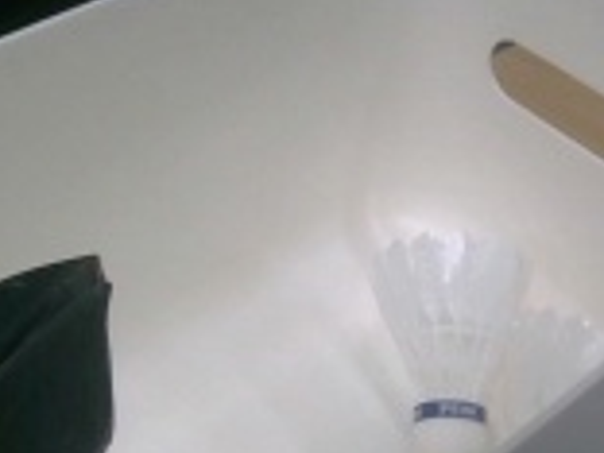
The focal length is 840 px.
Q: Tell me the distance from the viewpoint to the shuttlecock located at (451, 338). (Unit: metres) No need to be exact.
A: 0.33m.
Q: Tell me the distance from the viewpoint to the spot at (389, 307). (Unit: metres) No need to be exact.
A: 0.35m.
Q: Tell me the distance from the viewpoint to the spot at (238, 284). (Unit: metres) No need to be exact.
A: 0.35m.
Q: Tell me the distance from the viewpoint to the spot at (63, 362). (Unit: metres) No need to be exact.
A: 0.08m.
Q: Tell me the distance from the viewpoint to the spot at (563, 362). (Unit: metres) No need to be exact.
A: 0.31m.
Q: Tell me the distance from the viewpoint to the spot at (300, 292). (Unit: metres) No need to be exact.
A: 0.36m.
